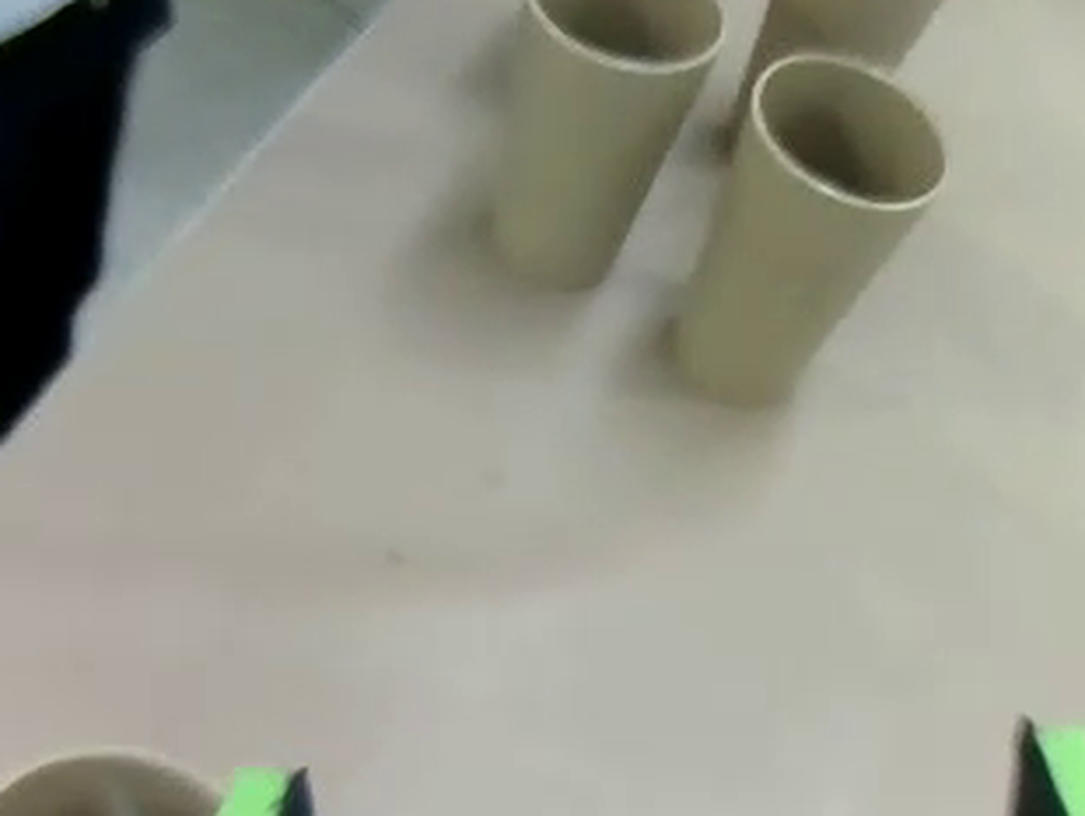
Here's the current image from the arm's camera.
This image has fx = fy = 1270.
I'm curious how wide the outer cup at (827, 236) is. Use inches. Digits only. 2.8
The outer cup at (827, 236) — real length? Use inches. Digits only. 6.6
